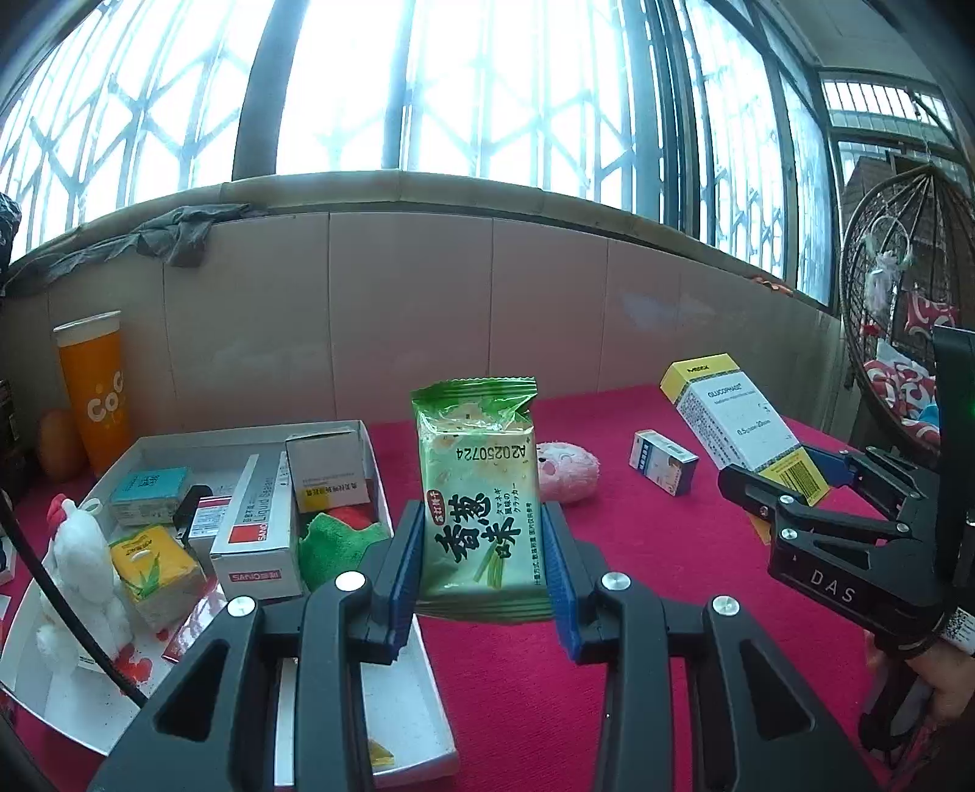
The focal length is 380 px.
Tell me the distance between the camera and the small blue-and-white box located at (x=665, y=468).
31.3 centimetres
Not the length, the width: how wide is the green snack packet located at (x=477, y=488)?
3.7 centimetres
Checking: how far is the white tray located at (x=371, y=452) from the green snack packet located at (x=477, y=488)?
18.7 centimetres
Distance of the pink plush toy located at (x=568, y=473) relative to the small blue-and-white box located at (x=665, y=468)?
10.7 centimetres
